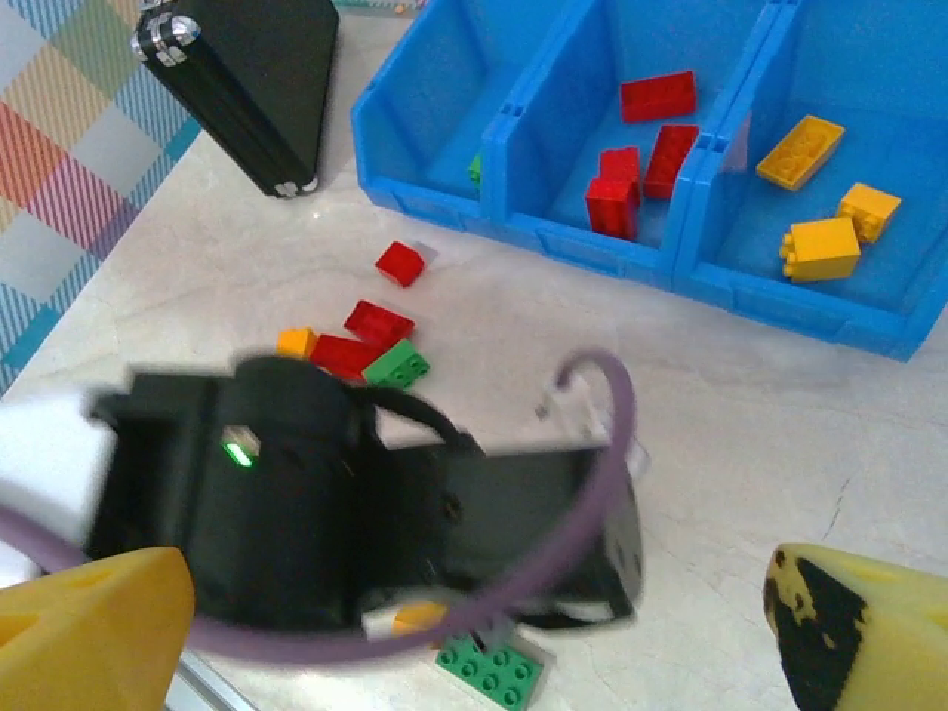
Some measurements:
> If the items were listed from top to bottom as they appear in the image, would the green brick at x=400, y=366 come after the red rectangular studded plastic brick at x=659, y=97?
Yes
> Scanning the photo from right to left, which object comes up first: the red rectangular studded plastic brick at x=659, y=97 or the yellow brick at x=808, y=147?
The yellow brick
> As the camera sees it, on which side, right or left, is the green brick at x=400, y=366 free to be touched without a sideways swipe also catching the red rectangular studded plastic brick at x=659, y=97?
Left
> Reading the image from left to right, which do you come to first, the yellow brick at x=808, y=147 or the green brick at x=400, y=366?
The green brick
